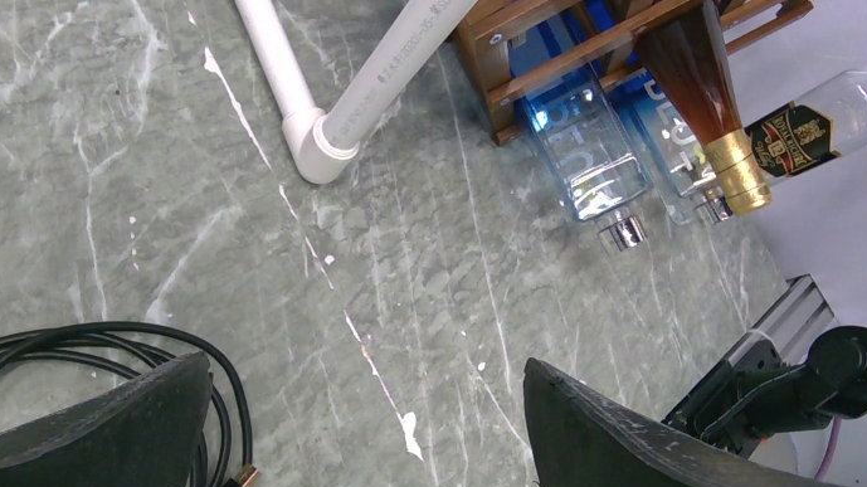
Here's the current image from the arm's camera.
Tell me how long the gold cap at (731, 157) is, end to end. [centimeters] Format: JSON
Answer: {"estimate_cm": 6.0}
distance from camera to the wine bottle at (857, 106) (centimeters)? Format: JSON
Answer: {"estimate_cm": 46.3}
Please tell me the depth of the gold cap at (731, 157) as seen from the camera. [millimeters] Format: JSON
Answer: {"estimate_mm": 418}
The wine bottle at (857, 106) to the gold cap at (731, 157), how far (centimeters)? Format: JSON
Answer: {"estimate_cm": 15.6}
